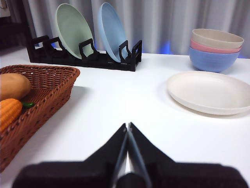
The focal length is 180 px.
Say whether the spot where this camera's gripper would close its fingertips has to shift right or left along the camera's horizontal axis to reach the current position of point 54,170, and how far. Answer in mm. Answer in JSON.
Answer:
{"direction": "left", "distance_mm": 24}

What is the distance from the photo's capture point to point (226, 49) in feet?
1.585

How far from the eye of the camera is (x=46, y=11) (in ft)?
2.577

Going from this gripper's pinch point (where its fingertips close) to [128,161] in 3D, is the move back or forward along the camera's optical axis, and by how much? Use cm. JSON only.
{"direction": "forward", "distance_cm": 13.8}

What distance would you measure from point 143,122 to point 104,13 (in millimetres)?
405

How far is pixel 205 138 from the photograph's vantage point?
0.992 ft

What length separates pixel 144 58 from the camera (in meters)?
0.702

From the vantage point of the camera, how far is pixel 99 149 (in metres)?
0.090

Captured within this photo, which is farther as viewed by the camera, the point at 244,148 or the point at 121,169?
the point at 244,148

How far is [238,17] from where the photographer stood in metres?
0.661

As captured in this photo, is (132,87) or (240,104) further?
(132,87)

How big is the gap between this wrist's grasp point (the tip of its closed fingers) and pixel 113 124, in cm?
21.7

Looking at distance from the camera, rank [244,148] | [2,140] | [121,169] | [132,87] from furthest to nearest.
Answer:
[132,87] > [244,148] > [2,140] > [121,169]

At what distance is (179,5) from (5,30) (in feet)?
2.307

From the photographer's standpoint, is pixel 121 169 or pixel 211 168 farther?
pixel 121 169

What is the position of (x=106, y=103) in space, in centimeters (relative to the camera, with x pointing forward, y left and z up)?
(40.1, 4.9, -2.3)

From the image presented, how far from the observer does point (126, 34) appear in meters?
0.746

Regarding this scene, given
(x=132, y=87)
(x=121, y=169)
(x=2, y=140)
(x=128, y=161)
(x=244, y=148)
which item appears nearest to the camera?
(x=121, y=169)

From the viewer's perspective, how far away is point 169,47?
2.524 feet

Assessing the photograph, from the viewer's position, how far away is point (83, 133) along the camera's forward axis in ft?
1.030

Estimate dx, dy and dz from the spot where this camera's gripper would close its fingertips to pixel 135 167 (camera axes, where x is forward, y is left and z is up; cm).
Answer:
(-2.3, -0.3, -1.2)

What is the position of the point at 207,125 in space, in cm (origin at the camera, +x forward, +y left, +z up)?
(33.1, -14.9, -6.1)

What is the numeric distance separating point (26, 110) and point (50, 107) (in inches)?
2.30

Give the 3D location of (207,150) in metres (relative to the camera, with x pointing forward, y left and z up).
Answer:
(0.278, -0.124, -0.090)

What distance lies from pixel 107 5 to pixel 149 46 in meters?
0.258

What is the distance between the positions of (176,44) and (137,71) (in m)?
0.275

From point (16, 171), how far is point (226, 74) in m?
0.576
